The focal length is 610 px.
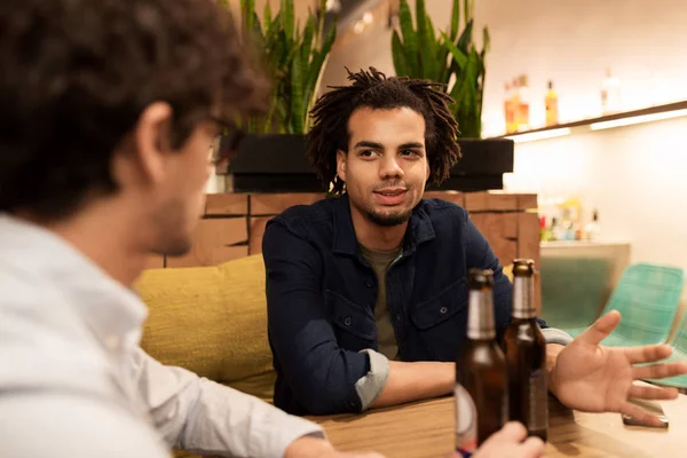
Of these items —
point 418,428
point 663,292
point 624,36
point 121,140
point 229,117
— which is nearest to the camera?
point 121,140

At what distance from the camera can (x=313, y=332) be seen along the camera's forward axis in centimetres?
119

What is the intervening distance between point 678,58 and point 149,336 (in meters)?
2.86

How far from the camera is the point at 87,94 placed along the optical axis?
0.50m

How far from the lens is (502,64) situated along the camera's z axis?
437 centimetres

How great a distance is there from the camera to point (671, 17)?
3.12 m

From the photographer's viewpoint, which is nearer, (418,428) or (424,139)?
(418,428)

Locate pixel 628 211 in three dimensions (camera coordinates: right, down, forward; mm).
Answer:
(1634, -102, 3527)

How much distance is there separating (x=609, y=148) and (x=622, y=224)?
461 millimetres

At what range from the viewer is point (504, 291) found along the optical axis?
4.65ft

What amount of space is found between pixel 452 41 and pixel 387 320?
1.48 meters

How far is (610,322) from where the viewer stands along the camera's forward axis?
96 cm

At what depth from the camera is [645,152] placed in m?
3.38

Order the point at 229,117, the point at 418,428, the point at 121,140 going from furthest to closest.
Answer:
the point at 418,428
the point at 229,117
the point at 121,140

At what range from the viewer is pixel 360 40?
6.23m

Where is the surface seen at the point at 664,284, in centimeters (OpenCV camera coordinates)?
(153, 26, 293)

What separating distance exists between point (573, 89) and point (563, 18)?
0.45 meters

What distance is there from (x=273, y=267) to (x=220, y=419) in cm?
51

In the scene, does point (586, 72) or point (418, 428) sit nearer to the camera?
point (418, 428)

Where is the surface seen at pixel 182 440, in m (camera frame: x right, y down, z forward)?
(-0.24, 0.31, 0.91)

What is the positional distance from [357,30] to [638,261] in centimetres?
363

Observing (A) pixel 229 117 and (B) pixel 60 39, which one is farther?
(A) pixel 229 117

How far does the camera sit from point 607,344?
2.91 m
